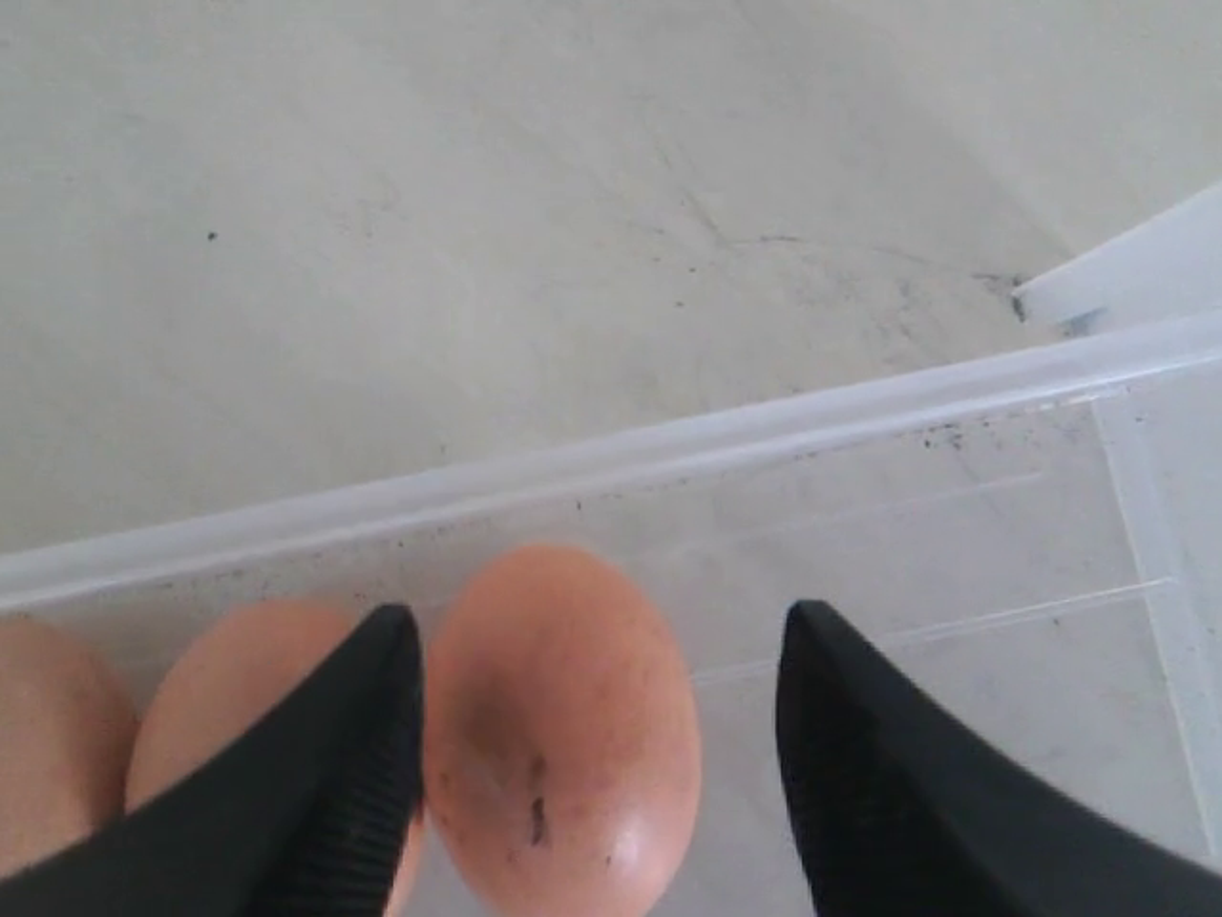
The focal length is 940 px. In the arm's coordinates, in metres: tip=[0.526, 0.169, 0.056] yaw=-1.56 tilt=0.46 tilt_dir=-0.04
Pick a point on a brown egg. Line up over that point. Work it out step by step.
Brown egg: at (562, 734)
Spot straight below the gripper: (600, 657)
Offset right in the image: about -0.005 m
Offset up in the image: about -0.009 m
Image right, in the arm's axes = (cos(yaw), sin(yaw)) = (cos(-1.56), sin(-1.56)) = (0.011, -1.000)
Image up, in the arm's axes = (-sin(yaw), cos(yaw)) = (1.000, 0.011)
Move = offset right * image right + offset up * image up = -0.005 * (0.011, -1.000) + (-0.009) * (1.000, 0.011) = (-0.009, 0.005) m
New position = tip + move = (0.526, 0.169) + (-0.009, 0.005) = (0.517, 0.174) m
Length of the move = sqrt((-0.009)^2 + 0.005^2) = 0.010 m
Lined up to begin with (within 0.02 m)? 0.010 < 0.02, so yes
